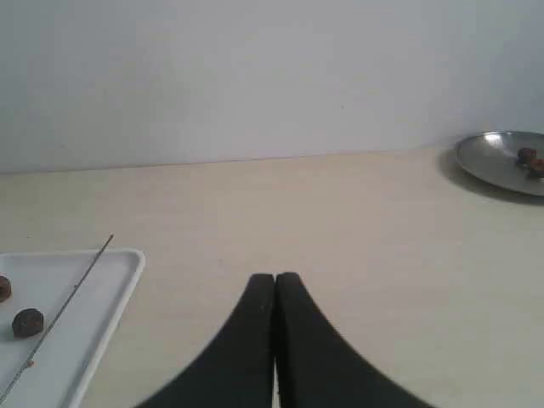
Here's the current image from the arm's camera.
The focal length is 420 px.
To point right at the dark date at (27, 321), I need to shift 21 centimeters left and 16 centimeters down.
To be level with the tray at (120, 275), the gripper must still advance 28 centimeters.
To line the gripper up with the tray at (120, 275), it needs to move 15 centimeters left.
The fingertips would draw level with the dark date at (27, 321) after a forward move of 20 centimeters.
The skewer at (72, 293) is at a depth of 42 centimeters.
In the left-right direction, the skewer at (72, 293) is displaced from the claw by 19 centimeters left.
